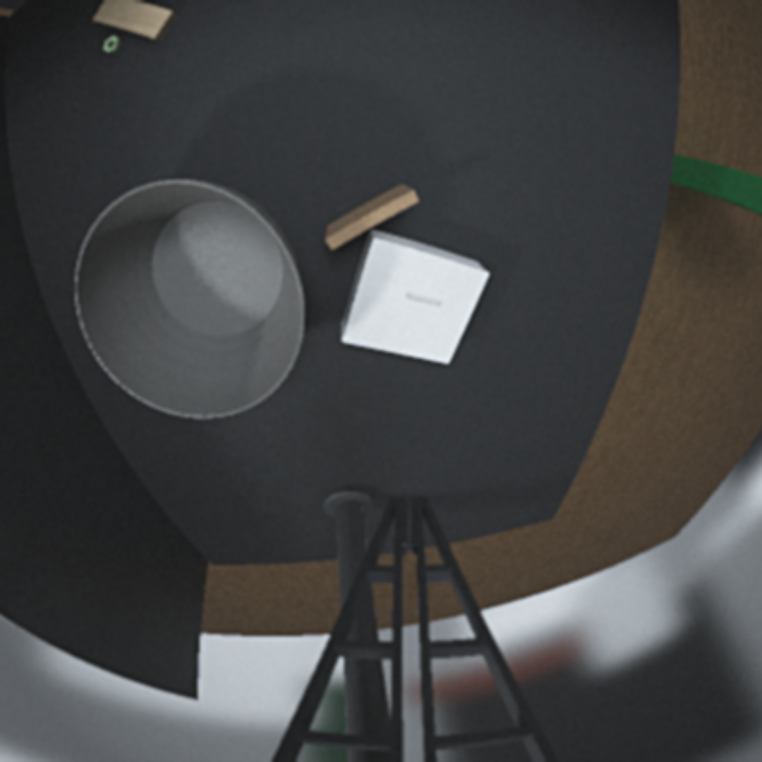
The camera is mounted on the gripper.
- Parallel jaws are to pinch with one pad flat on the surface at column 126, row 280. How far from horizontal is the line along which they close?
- 20 degrees
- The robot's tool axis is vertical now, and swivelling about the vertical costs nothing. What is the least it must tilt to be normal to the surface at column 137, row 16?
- 0 degrees
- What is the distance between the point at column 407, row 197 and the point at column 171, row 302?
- 290 millimeters
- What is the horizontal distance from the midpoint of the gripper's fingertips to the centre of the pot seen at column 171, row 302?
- 162 millimeters
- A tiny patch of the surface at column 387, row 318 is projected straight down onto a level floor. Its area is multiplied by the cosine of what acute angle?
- 0 degrees
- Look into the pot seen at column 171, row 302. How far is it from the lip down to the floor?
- 109 millimeters
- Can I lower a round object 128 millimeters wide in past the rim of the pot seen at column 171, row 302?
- yes
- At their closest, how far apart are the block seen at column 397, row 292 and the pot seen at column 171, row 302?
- 57 millimeters
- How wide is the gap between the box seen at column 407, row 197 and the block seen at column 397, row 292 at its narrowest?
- 16 millimeters
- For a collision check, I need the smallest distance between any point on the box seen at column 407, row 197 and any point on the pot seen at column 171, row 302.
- 30 millimeters
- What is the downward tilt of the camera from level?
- 53 degrees
